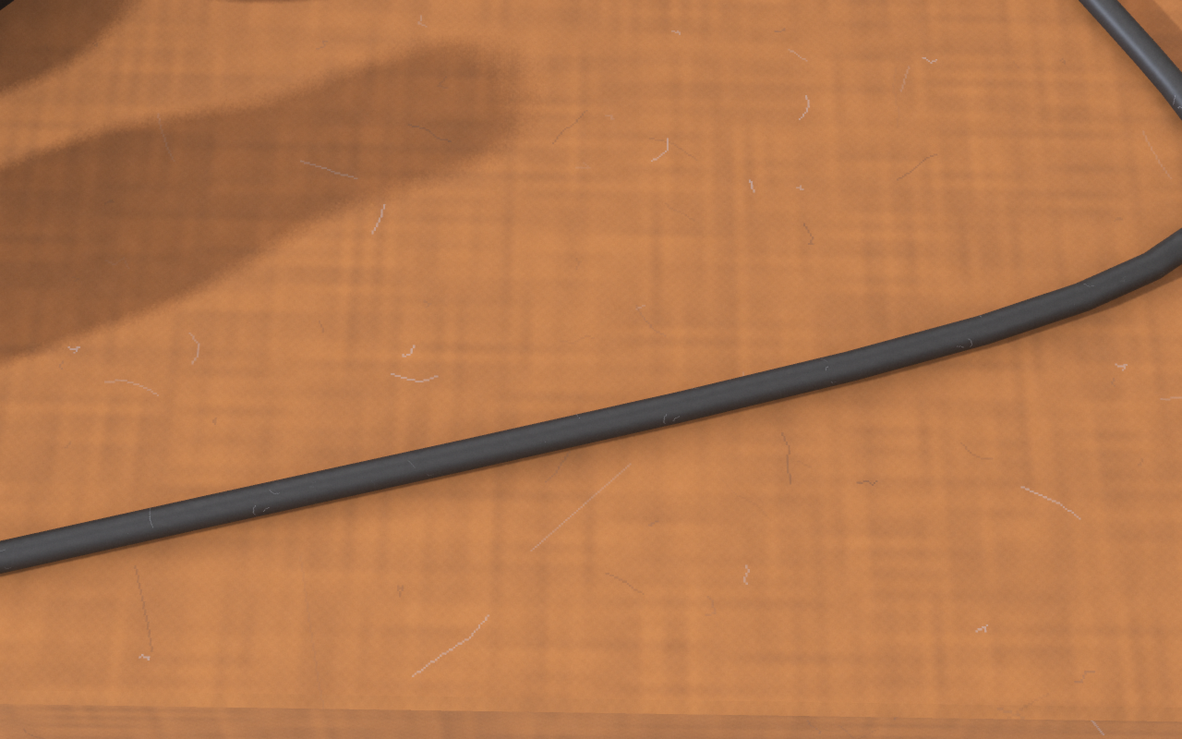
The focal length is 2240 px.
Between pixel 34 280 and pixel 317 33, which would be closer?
pixel 34 280

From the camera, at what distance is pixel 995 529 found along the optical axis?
0.435m

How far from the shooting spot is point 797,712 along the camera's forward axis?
16.43 inches

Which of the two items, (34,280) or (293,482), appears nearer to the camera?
(293,482)

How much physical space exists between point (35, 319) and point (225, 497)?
0.199ft

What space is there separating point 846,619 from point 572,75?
0.137 metres

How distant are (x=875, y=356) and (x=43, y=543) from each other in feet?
0.542

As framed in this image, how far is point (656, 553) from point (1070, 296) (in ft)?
0.331

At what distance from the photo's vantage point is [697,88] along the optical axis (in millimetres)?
485

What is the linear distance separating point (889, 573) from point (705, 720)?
46mm

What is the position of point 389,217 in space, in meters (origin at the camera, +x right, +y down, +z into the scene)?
(-0.042, -0.032, 0.468)

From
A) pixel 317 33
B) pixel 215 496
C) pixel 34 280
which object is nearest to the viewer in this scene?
pixel 215 496

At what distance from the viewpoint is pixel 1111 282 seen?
0.456 metres

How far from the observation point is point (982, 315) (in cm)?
45.2

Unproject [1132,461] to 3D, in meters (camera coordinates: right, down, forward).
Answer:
(0.107, 0.018, 0.443)

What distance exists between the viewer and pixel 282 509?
0.431 meters

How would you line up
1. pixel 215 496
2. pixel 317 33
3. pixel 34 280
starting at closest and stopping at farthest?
pixel 215 496 < pixel 34 280 < pixel 317 33

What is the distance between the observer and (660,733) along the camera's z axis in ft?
1.399

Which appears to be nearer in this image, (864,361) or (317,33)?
(864,361)

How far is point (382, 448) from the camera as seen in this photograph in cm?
44.1

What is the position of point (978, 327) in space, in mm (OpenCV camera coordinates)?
(78, -8, 450)

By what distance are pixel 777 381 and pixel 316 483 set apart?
9.3 centimetres

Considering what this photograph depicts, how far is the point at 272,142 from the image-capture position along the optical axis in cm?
47.7
